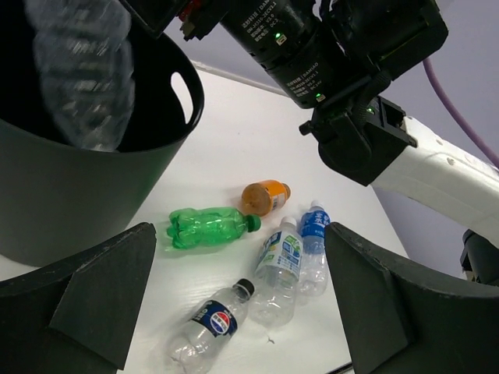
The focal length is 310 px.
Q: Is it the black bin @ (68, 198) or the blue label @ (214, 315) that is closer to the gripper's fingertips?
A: black bin
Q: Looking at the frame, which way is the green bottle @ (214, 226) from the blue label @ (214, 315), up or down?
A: up
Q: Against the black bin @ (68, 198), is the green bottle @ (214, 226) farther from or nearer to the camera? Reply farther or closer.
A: farther
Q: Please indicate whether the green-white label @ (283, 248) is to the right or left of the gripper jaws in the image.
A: right
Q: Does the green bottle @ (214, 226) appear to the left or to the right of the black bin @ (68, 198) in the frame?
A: right
